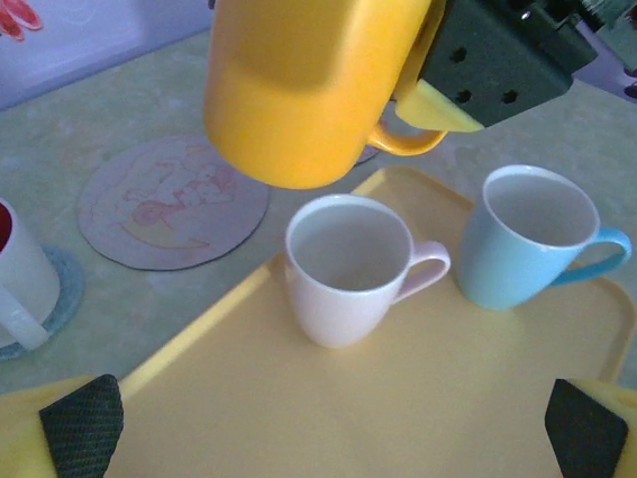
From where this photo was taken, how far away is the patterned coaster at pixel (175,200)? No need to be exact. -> about 0.43 m
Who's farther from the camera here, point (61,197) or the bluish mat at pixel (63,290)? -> point (61,197)
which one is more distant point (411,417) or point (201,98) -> point (201,98)
